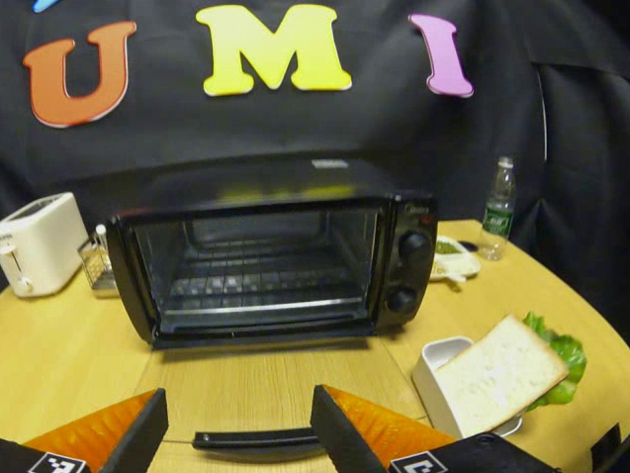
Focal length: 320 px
The surface at (478, 217) and the surface at (267, 113): distance?
Answer: ~66.1 centimetres
Q: distance between the surface at (386, 135) and the surface at (368, 346)?
Answer: ~53.7 centimetres
Okay, the surface at (267, 113) versus the surface at (368, 346): which one's closer to the camera?
Answer: the surface at (368, 346)
